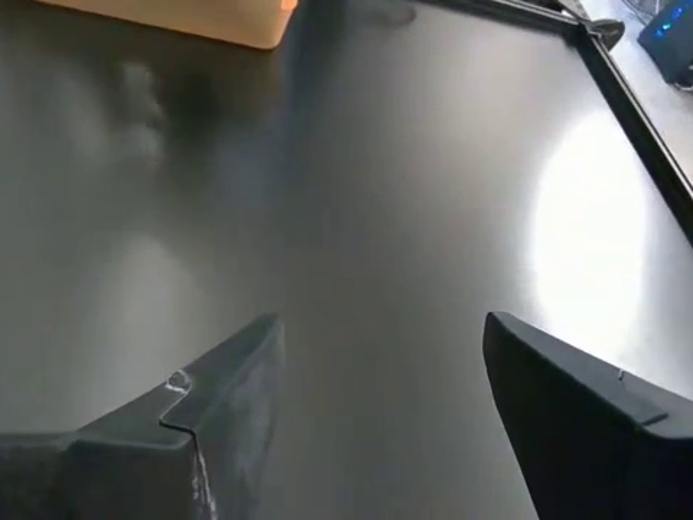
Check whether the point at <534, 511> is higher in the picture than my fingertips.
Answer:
no
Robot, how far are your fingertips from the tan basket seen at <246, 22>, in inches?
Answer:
15.2
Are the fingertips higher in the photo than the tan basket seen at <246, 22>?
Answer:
no
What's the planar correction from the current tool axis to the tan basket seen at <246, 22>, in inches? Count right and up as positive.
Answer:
[-4.0, 4.0]
